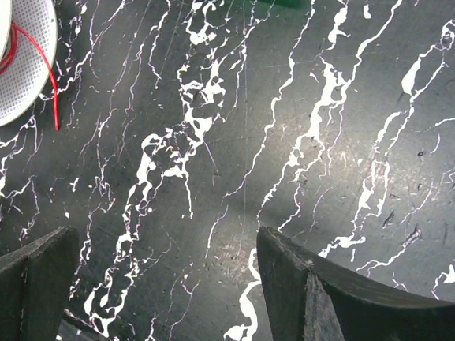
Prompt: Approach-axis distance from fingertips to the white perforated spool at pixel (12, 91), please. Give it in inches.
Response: 10.2 inches in the pointing direction.

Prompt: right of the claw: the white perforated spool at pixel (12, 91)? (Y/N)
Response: N

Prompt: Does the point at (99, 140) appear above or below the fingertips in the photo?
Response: The point at (99, 140) appears above the fingertips in the photo.

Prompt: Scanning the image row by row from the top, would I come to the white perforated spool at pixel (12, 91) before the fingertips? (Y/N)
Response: Y.

